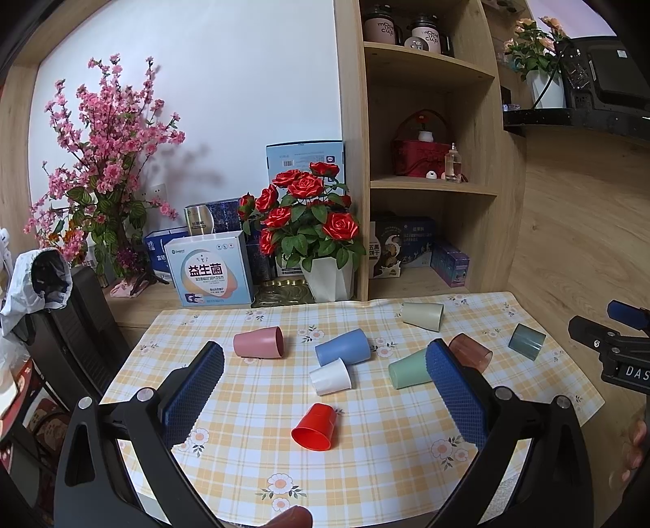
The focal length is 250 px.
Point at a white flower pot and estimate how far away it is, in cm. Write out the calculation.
Location: (330, 284)
Edges: (307, 281), (353, 276)
Size in pixels = √((353 − 307)² + (281 − 276)²) = 46 px
Actual size ≈ 13.0 cm
Distance from the camera = focal length × actual size / size in pixels = 250 × 13.0 / 46 = 70.7 cm
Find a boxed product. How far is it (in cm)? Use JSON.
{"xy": [211, 272], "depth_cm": 74.2}
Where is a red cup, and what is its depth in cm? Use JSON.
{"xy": [315, 429], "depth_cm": 31.3}
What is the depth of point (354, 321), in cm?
65.3
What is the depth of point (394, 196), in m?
0.937
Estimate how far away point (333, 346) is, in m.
0.491
